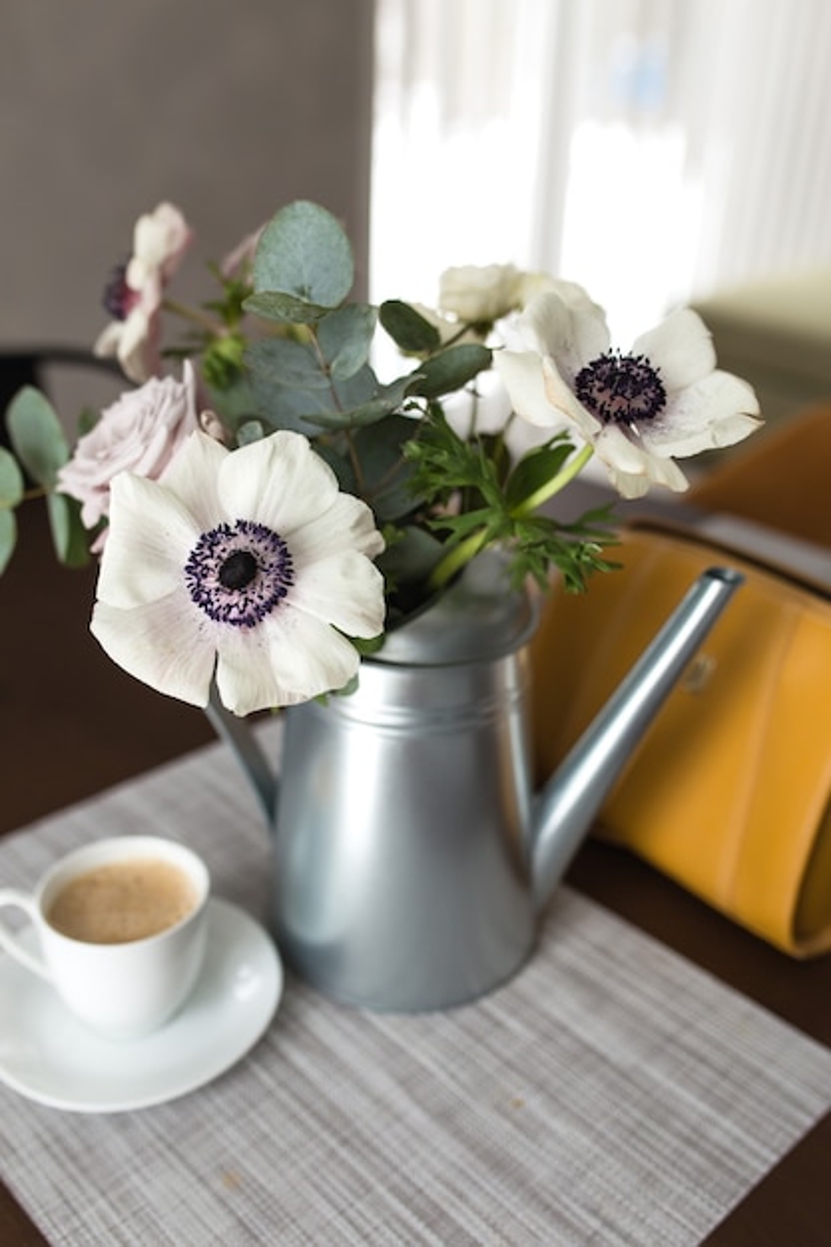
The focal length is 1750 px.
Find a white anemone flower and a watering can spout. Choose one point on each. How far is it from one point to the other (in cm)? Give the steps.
White anemone flower: pixel (240, 574), depth ≈ 60.6 cm
Watering can spout: pixel (618, 732), depth ≈ 76.6 cm
Difference in the image plane ≈ 16.3 cm
Depth difference = 76.6 − 60.6 = 16.0 cm
Straight-line distance = √(difference in the image plane² + depth difference²) = √(16.3² + 16.0²) = 22.8 cm
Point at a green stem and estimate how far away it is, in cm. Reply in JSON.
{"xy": [515, 514], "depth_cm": 67.3}
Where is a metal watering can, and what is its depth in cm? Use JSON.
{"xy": [441, 797], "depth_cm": 72.2}
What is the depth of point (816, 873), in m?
0.795
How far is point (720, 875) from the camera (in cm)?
81.7
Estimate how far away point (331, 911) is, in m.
0.750
